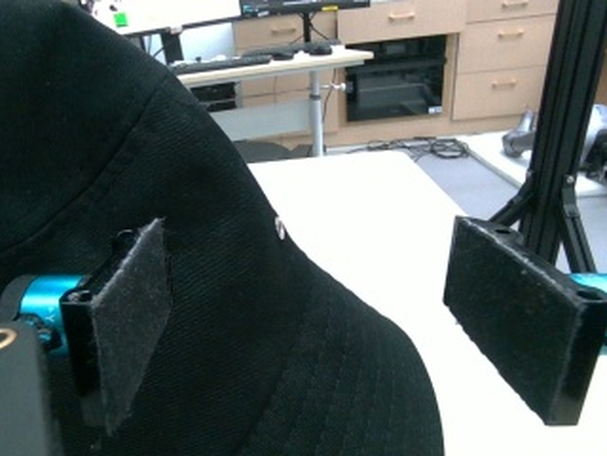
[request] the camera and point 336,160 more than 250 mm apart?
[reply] yes
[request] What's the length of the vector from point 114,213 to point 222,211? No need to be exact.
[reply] 31 mm
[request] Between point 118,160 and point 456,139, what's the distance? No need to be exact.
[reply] 2681 mm
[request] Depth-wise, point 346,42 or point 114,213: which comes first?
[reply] point 114,213
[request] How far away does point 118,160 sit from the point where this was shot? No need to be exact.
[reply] 110 mm
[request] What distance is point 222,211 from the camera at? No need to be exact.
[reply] 124 mm
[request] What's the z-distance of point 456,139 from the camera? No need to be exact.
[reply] 2561 mm
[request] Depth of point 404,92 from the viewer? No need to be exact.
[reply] 2657 mm
